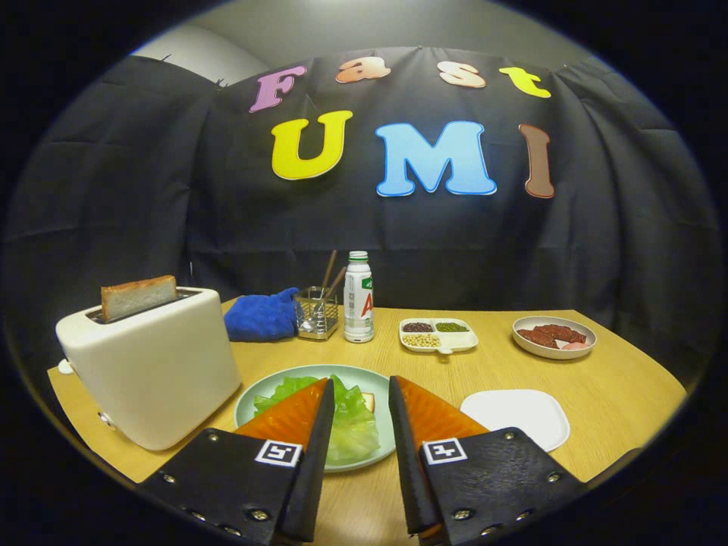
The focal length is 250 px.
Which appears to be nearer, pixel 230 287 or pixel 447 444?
pixel 447 444

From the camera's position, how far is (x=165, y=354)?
0.174 meters

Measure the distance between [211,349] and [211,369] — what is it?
0.098 feet

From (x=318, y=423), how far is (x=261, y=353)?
1.339 ft

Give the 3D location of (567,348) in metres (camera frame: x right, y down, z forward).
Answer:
(0.408, 0.167, 0.348)

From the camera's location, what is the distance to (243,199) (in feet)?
2.726

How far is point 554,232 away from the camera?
2.020 ft

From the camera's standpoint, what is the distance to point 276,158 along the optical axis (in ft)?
2.576

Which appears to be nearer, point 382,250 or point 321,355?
point 321,355

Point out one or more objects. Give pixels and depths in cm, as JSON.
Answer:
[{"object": "white bottle", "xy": [359, 265], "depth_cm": 48.1}, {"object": "green plate", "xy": [245, 403], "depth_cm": 24.5}, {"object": "label", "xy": [365, 299], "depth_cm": 48.6}, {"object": "leafy greens", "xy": [353, 425], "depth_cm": 19.5}, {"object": "square black-and-white coded marker", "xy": [278, 453], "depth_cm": 5.7}]

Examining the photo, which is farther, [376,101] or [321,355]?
[376,101]

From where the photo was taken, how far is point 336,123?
72.1 cm

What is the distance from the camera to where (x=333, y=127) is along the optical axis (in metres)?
0.726

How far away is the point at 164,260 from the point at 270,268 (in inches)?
21.17

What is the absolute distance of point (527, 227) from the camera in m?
0.635

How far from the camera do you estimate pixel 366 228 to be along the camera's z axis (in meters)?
0.742

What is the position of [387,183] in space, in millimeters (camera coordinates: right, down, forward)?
(72, -312, 704)

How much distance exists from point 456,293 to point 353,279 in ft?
1.259
